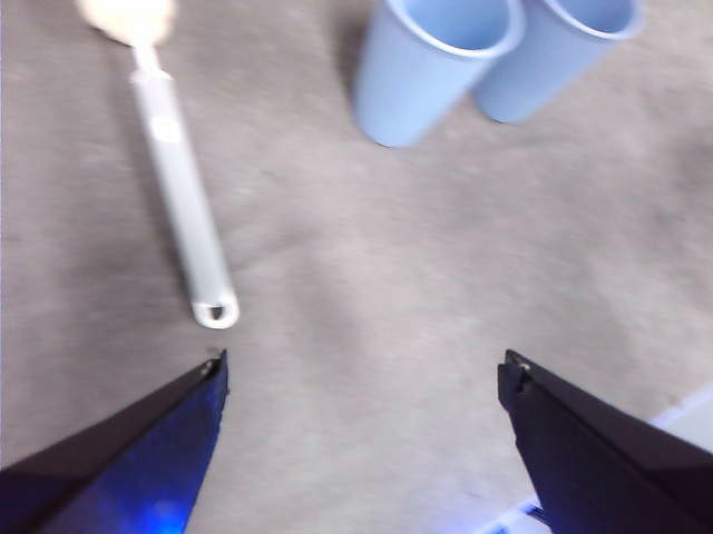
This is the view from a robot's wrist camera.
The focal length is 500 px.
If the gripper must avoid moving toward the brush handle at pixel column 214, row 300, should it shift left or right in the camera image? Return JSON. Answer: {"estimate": "right"}
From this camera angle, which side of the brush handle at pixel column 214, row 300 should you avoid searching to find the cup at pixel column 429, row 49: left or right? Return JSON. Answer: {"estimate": "left"}
